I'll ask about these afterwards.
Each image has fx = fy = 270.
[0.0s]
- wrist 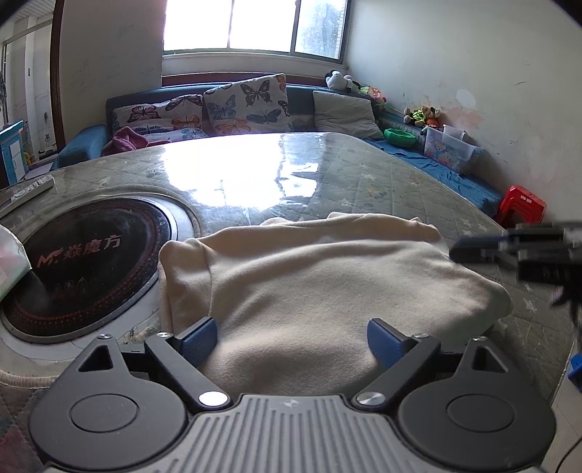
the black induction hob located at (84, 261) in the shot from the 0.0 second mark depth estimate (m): 0.2
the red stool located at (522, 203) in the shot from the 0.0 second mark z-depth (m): 1.2
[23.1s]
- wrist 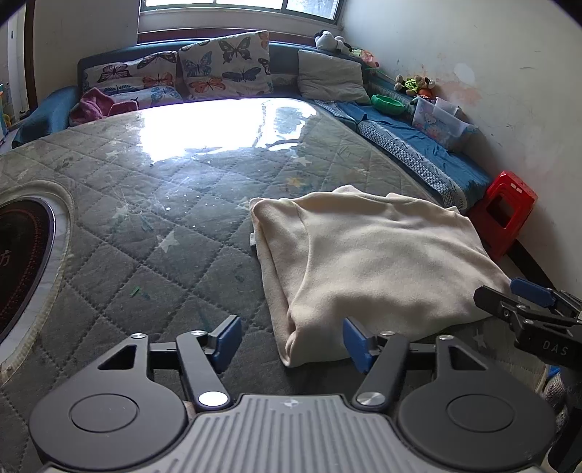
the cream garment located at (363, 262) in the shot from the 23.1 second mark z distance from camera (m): 0.2
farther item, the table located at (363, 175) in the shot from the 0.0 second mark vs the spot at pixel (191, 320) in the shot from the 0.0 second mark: table located at (363, 175) in the shot from the 0.0 second mark
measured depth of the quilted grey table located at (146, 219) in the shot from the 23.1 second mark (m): 0.2
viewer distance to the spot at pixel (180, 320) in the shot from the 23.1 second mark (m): 0.2
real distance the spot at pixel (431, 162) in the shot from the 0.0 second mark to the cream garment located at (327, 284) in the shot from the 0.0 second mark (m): 2.0
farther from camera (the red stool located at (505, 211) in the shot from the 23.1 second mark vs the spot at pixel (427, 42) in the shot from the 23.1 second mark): spot at pixel (427, 42) in the shot from the 23.1 second mark
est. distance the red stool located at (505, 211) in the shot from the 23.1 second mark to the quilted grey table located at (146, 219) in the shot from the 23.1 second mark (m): 1.8
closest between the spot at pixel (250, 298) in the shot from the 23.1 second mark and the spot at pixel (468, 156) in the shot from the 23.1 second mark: spot at pixel (250, 298) in the shot from the 23.1 second mark
